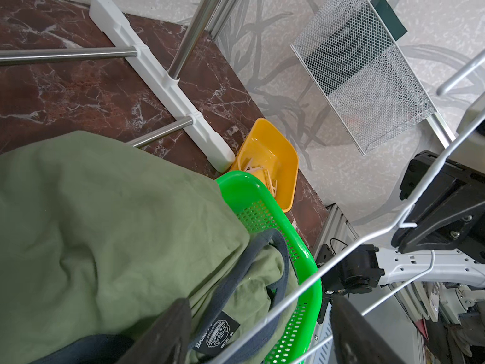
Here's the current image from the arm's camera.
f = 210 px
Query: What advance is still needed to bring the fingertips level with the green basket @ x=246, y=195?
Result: 28.7 centimeters
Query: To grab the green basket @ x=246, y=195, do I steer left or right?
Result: left
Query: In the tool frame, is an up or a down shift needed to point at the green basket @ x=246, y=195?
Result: down
